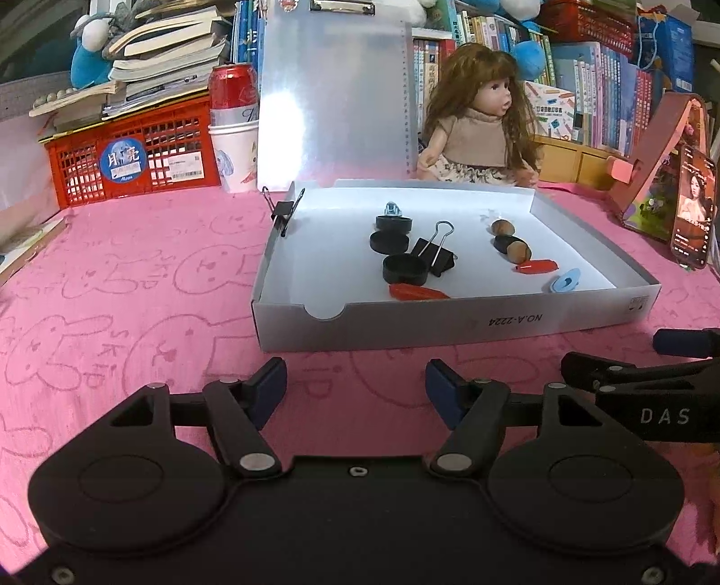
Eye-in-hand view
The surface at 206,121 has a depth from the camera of 41.8 centimetres.
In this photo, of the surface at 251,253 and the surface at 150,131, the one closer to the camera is the surface at 251,253.
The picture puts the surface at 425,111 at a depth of 44.5 centimetres.
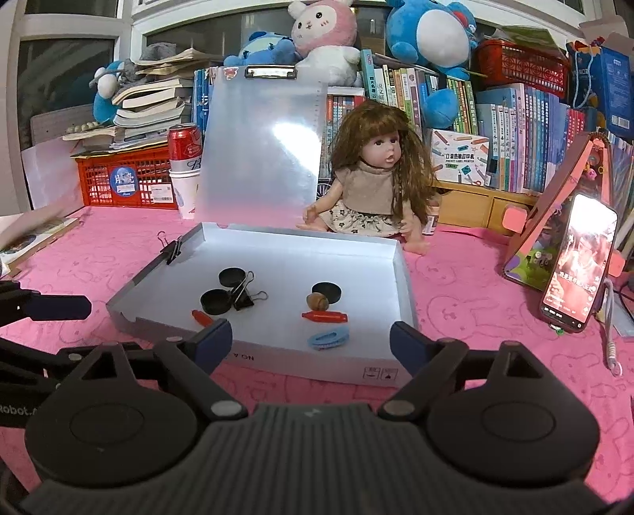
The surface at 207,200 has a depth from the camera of 51.1 centimetres.
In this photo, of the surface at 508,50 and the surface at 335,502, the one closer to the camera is the surface at 335,502.
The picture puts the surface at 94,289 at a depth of 31.6 centimetres.
